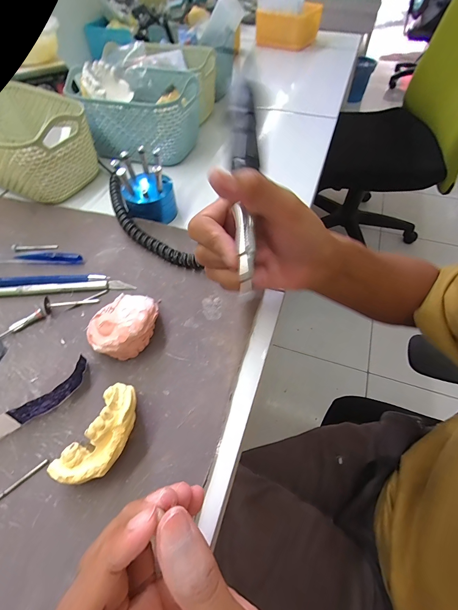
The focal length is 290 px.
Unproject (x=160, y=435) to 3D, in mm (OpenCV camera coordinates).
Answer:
(-50, 96, 216)

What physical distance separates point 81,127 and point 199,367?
325mm

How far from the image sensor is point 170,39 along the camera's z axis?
1.760 ft

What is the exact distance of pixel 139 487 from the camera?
0.643ft

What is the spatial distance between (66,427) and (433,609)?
34.5 centimetres

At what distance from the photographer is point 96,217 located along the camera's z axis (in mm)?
358

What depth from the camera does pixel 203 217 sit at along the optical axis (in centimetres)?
20.4

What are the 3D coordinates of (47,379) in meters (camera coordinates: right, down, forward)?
(-0.150, 0.061, 0.241)

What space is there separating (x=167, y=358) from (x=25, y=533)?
0.459 feet

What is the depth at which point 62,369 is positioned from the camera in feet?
0.807

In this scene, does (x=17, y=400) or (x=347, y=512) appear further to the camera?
(x=347, y=512)

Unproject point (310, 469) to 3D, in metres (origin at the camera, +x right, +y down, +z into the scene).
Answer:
(0.121, 0.244, 0.433)

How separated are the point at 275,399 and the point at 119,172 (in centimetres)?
86.2

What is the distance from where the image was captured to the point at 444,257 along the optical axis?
1.397 m

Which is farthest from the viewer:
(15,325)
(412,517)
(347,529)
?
(347,529)

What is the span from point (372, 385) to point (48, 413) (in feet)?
3.471

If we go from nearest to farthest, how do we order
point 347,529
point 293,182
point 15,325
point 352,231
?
point 15,325
point 347,529
point 293,182
point 352,231

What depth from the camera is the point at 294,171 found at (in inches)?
27.42

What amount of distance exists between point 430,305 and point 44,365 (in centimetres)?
38.9

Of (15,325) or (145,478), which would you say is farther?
(15,325)

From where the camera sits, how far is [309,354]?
1095 mm

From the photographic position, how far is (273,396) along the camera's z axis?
992 millimetres

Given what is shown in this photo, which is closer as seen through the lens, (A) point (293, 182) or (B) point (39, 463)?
(B) point (39, 463)
